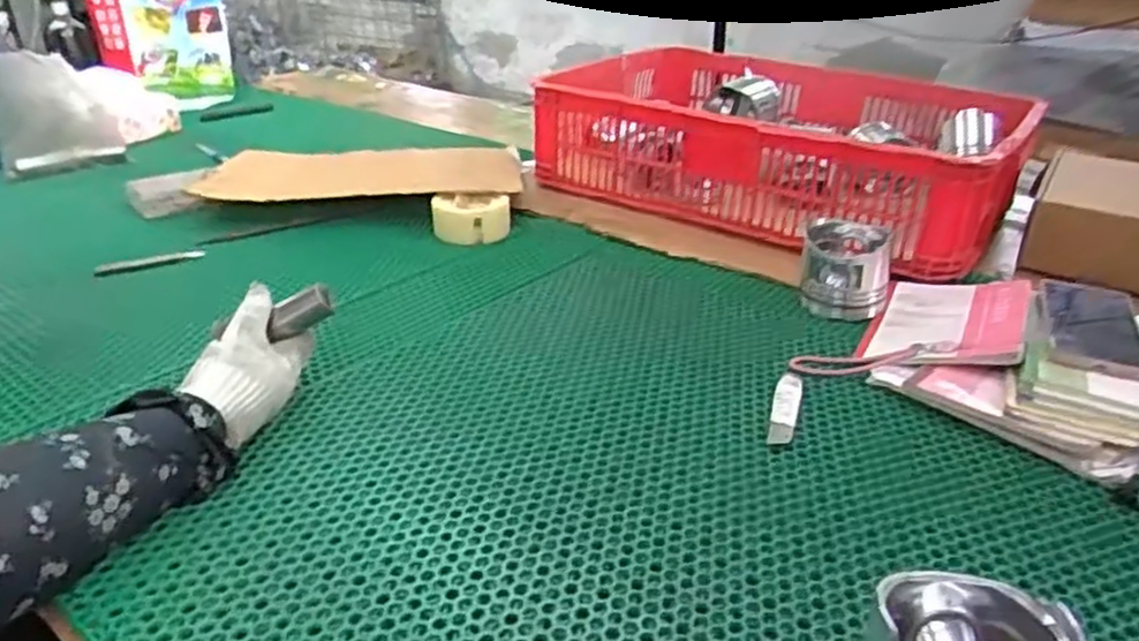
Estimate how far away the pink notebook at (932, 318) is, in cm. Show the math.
Opposite edges: (870, 323), (1027, 321)
Actual span ~ 15.5 cm
Apparent span = sqrt((1027 - 870)**2 + (323 - 321)**2) = 157 px
Focal length ~ 820 px
Distance from the camera = focal length * actual span / apparent span = 820 * 15.5 / 157 = 81.0 cm
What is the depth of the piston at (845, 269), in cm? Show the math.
Opposite edges: (846, 220), (847, 321)
Actual span ~ 10.9 cm
Apparent span = sqrt((847 - 846)**2 + (321 - 220)**2) = 101 px
Distance from the camera = focal length * actual span / apparent span = 820 * 10.9 / 101 = 88.5 cm
